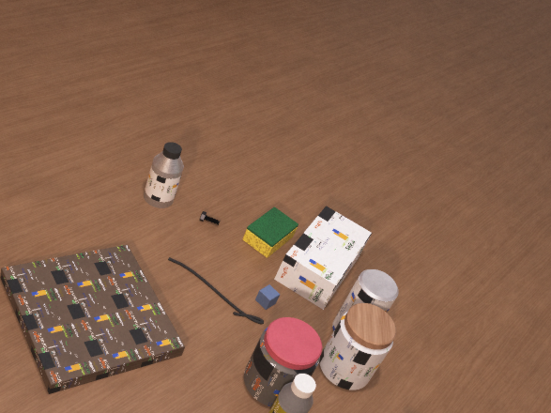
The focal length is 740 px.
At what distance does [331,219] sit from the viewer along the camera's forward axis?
4.344ft

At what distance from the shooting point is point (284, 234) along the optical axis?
4.256 feet

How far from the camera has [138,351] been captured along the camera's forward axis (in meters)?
1.032

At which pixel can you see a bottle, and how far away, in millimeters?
(164, 176), 1250 millimeters

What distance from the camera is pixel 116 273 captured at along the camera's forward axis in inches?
44.28

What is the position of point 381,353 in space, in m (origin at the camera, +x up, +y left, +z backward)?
(-0.212, -0.153, -1.073)

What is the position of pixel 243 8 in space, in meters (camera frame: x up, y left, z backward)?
(0.526, 0.085, -1.979)

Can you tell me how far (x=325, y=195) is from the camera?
147.6cm

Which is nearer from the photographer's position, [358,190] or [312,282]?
[312,282]

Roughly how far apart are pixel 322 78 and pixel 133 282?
89.2 cm

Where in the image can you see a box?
(89, 316)

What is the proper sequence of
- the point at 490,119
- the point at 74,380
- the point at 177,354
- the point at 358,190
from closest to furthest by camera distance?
the point at 74,380 → the point at 177,354 → the point at 358,190 → the point at 490,119

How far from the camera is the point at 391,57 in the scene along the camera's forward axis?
80.56 inches

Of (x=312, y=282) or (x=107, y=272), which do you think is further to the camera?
(x=312, y=282)

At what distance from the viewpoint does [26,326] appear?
100.5 cm

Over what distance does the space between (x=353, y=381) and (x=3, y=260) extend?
1.805 ft

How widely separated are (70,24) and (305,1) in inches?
29.80

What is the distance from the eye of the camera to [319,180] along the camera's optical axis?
1.508m

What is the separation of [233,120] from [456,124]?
2.061 ft

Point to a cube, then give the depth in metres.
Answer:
[267, 297], 1.184 metres
